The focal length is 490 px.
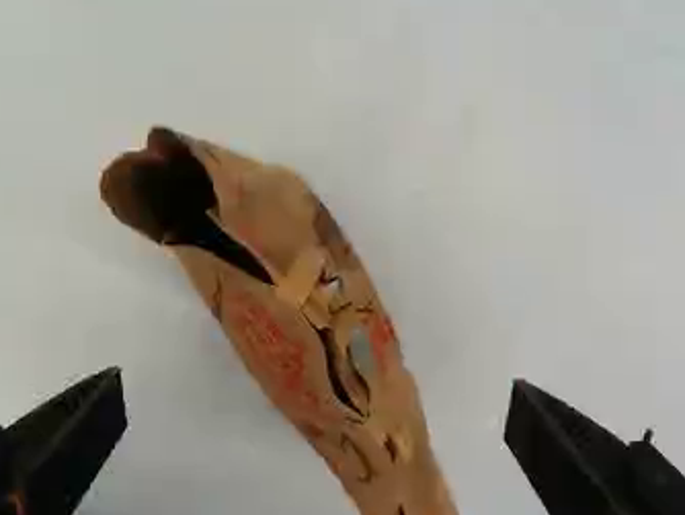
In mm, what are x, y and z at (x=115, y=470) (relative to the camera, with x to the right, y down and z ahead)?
(-314, 295, 643)

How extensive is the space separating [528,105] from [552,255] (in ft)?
0.665

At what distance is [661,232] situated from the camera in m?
0.708

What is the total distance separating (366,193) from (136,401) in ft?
1.365

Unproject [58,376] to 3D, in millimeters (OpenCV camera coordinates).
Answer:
(-380, 159, 623)

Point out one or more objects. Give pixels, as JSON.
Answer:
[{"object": "brown grocery bag", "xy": [300, 333]}]

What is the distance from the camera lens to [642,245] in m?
0.706

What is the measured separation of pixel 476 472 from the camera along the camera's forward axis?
70.6 cm

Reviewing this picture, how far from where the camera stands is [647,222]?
0.704 meters

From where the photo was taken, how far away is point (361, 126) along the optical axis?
64.6 centimetres

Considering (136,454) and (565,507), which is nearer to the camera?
(565,507)

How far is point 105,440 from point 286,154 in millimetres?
507

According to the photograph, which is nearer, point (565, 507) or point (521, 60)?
point (565, 507)

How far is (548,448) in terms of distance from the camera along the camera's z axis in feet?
0.499

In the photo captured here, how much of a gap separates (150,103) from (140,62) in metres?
0.050

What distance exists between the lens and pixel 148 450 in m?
0.647

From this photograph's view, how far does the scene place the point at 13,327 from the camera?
1.998 ft

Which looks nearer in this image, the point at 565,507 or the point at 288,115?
the point at 565,507
